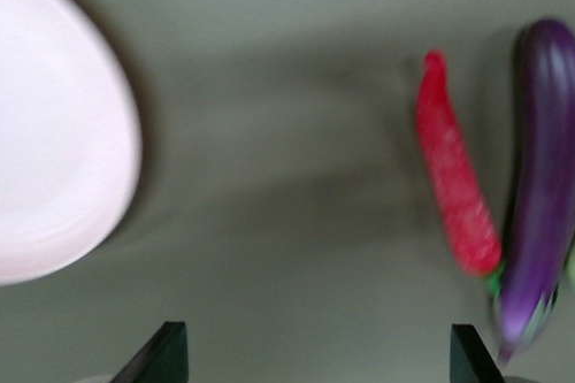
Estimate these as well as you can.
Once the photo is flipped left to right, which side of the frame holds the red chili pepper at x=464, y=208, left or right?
Left.
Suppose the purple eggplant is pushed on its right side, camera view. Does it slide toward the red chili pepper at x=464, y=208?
Yes.
